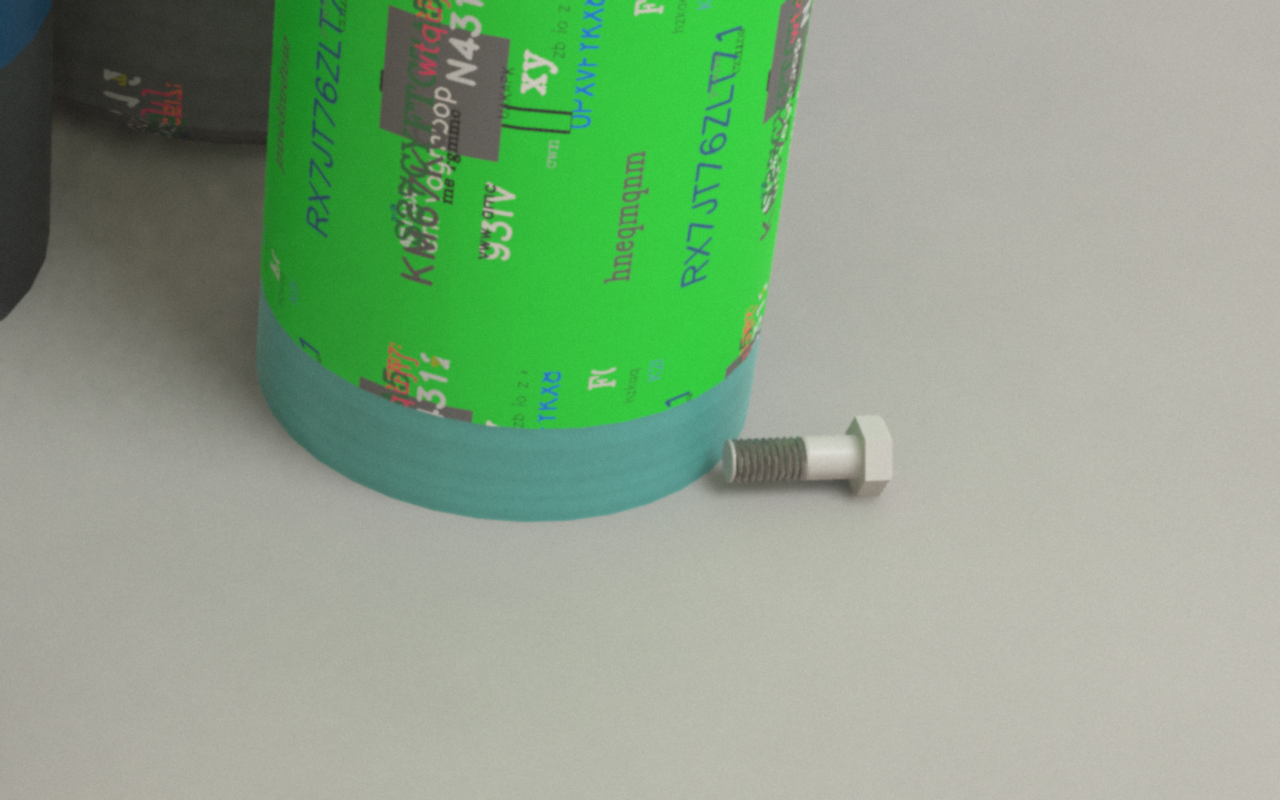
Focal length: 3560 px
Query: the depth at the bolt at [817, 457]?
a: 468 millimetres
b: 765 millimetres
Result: a: 468 millimetres
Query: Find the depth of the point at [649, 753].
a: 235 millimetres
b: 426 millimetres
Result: b: 426 millimetres
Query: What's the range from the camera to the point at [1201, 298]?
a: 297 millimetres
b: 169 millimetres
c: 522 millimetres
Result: c: 522 millimetres
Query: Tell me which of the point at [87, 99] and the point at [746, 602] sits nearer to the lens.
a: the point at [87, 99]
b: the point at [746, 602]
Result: b: the point at [746, 602]
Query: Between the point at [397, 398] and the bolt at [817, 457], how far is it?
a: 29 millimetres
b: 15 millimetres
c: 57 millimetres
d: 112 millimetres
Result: c: 57 millimetres
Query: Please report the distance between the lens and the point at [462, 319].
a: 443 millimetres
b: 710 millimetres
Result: a: 443 millimetres
